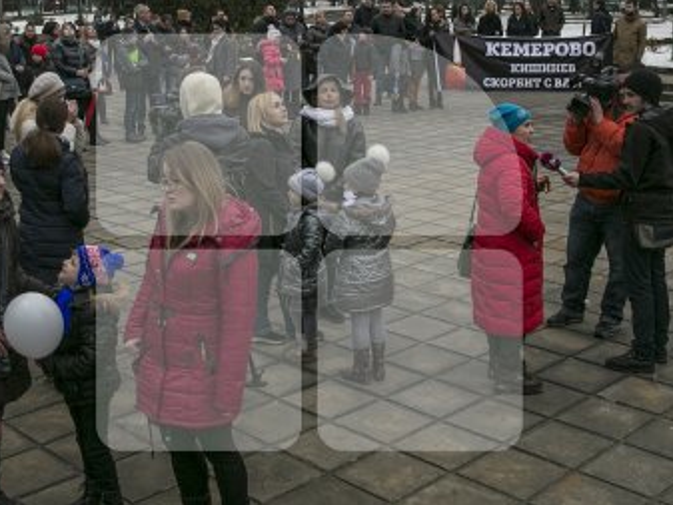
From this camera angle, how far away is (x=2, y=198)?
4.26 metres

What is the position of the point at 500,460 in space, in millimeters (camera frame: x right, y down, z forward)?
(821, 1043, 5217)

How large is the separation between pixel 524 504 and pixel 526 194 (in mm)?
1893

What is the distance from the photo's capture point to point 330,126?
707 centimetres

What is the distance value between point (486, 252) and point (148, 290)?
8.44 ft

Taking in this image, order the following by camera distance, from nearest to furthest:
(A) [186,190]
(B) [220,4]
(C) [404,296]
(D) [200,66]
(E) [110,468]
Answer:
(A) [186,190]
(E) [110,468]
(C) [404,296]
(D) [200,66]
(B) [220,4]

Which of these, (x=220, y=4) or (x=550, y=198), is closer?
(x=550, y=198)

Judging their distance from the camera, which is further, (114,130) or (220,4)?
(220,4)

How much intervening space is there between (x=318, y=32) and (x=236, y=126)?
1262cm

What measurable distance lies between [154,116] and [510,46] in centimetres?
767

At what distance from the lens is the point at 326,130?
23.3ft

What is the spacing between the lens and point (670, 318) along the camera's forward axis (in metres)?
6.88

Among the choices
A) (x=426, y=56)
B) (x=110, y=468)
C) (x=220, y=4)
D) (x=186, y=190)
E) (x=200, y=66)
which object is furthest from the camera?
(x=220, y=4)

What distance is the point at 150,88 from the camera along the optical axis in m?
16.0

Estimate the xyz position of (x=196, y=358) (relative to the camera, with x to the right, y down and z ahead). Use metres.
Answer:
(-0.52, 0.39, 3.83)

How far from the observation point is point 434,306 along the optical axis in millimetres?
7694

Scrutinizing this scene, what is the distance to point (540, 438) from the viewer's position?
5.48 metres

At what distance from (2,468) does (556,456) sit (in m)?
2.77

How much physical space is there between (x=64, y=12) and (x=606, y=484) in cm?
7075

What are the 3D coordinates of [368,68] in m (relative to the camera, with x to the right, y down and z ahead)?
(0.57, -3.28, 18.43)

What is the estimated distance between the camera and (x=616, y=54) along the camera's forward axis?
1752 cm

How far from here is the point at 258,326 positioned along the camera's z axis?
6.99 meters

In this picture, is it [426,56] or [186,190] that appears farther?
[426,56]
